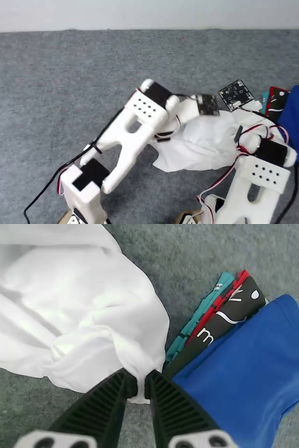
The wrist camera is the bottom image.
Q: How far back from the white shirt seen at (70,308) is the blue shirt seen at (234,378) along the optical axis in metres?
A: 0.054 m.
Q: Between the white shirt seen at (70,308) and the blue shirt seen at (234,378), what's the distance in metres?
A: 0.170 m.
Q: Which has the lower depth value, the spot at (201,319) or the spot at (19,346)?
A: The spot at (19,346).
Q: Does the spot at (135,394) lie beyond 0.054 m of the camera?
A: Yep.
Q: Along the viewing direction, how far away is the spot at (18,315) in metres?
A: 0.162 m.
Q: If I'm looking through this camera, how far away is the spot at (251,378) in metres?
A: 0.224 m.
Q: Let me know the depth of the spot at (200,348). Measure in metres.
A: 0.229 m.
